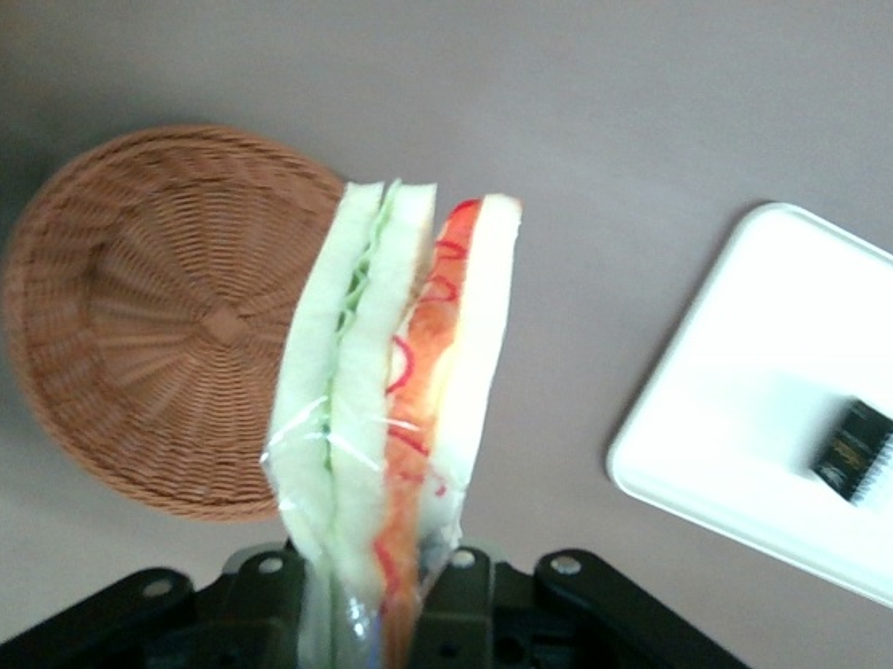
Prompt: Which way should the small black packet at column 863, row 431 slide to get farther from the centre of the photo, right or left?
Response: Right

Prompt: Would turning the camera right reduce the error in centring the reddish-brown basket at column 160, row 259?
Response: No

